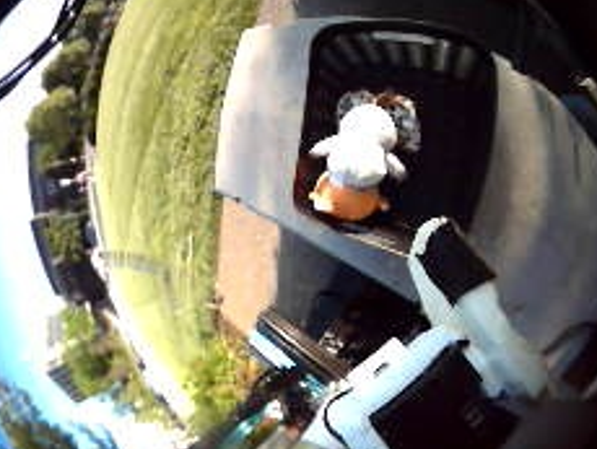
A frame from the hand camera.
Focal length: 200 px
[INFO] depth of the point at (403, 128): 29.0 centimetres.
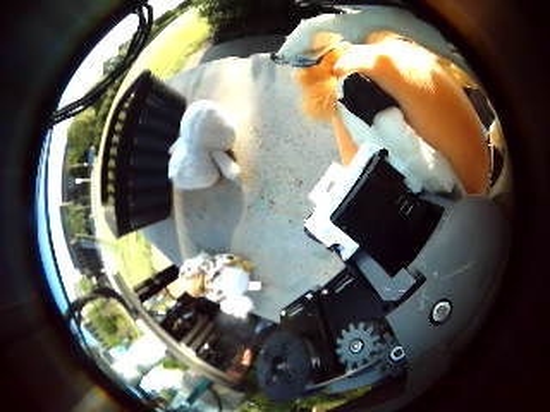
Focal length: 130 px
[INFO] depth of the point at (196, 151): 15.5 centimetres.
